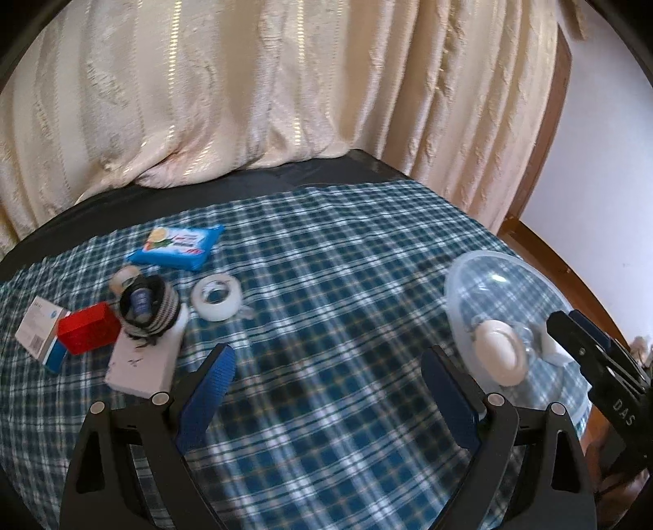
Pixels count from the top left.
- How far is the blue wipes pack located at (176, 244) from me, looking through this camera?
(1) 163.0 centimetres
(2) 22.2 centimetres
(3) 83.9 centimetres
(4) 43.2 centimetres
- (2)
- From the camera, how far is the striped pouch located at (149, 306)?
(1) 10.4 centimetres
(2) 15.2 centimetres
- (2)
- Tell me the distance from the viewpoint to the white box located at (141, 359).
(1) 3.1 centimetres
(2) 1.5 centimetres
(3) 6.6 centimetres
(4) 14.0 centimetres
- (4)
